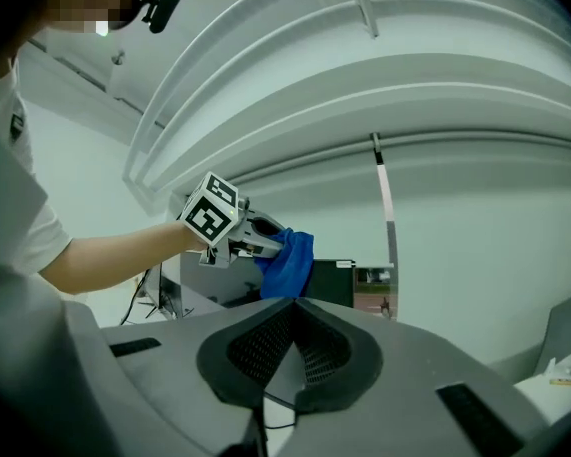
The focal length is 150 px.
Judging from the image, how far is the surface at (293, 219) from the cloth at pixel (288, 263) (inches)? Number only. 22.4
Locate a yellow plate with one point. no yellow plate in this image
